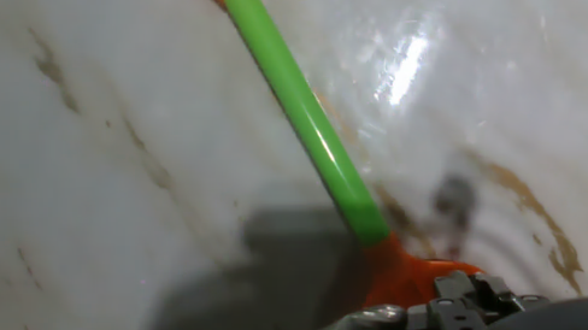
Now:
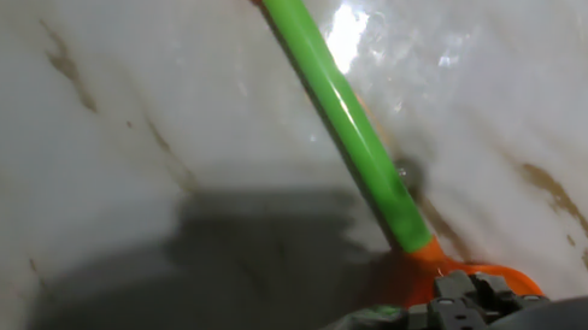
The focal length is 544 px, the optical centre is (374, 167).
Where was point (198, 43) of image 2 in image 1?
[171, 49]
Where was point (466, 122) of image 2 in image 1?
[430, 122]
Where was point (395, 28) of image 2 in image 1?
[359, 32]
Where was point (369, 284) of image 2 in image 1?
[335, 279]
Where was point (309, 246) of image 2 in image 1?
[276, 241]
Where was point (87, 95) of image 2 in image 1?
[70, 98]
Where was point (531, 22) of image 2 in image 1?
[495, 24]
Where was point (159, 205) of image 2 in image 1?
[135, 200]
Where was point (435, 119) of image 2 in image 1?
[399, 120]
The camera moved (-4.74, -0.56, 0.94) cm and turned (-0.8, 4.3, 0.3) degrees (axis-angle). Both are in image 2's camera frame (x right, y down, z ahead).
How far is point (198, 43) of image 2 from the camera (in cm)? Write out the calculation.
Same point in image 1: (171, 49)
Lens distortion: small
Corrected for the turn = (171, 49) rotated by (0.8, -4.3, -0.3) degrees = (122, 38)
Disparity in x = 122 - 198 = -76 px
Pixels from centre = 122 - 374 = -252 px
Depth = (focal length × move right - pixels from centre × move ahead) / disparity = (544 × (-4.74) - (-252) × 0.94) / (-76) = (-2578.56 - (-236.88)) / (-76) = -2341.68 / (-76) = 30.8 cm
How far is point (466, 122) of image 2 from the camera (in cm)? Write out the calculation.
Same point in image 1: (430, 122)
Lens distortion: small
Corrected for the turn = (430, 122) rotated by (0.8, -4.3, -0.3) degrees = (389, 114)
Disparity in x = 389 - 466 = -77 px
Pixels from centre = 389 - 374 = 15 px
Depth = (focal length × move right - pixels from centre × move ahead) / disparity = (544 × (-4.74) - 15 × 0.94) / (-77) = (-2578.56 - 14.1) / (-77) = -2592.66 / (-77) = 33.7 cm
